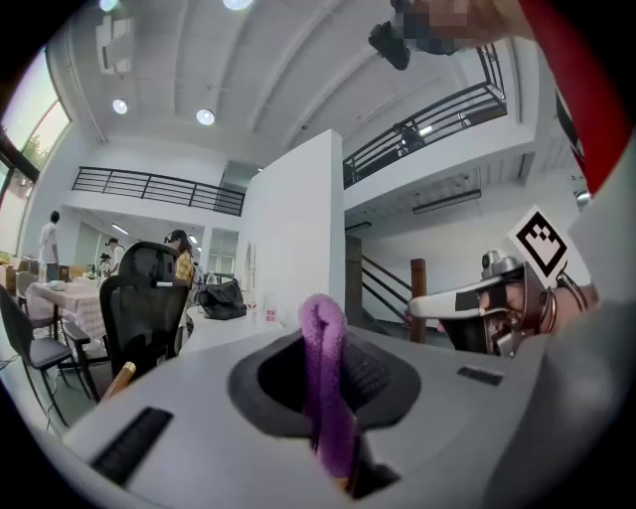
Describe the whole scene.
A fisheye view shows a fuzzy purple strip held up in front of a dark opening, with a white partition behind it. Around it is a bright, high-ceilinged room with black balcony railings and round ceiling lights. On the left, a few people are near a table and some dark chairs.
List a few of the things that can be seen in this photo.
Purple cloth, office chair, table, black bag, railings, people
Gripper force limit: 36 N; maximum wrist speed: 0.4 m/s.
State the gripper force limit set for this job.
The gripper force limit is 36 N.
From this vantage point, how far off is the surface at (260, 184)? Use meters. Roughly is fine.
2.4 m
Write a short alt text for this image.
Fisheye wrist-camera view of a purple fabric strip in a bright, high-ceilinged room with people in the background.
